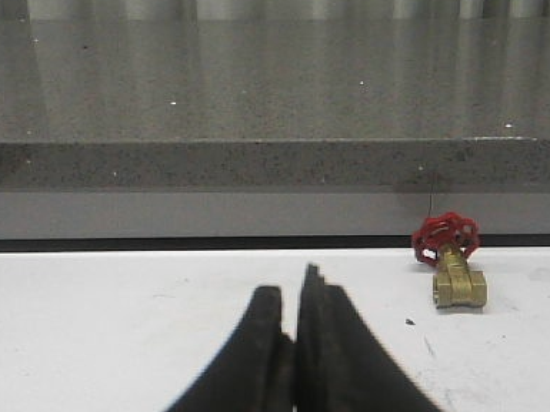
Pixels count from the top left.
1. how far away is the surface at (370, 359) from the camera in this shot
It's 93 mm away.
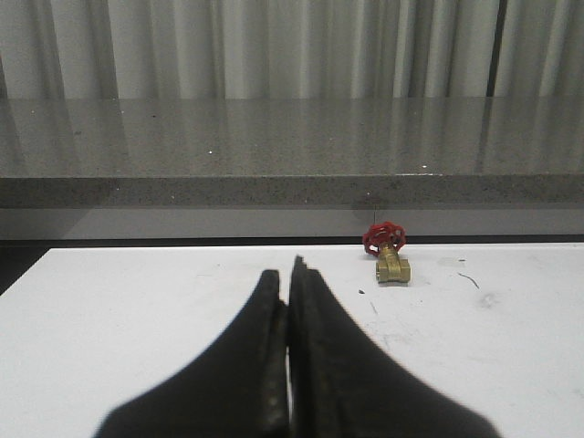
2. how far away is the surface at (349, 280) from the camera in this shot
It's 504 mm away.
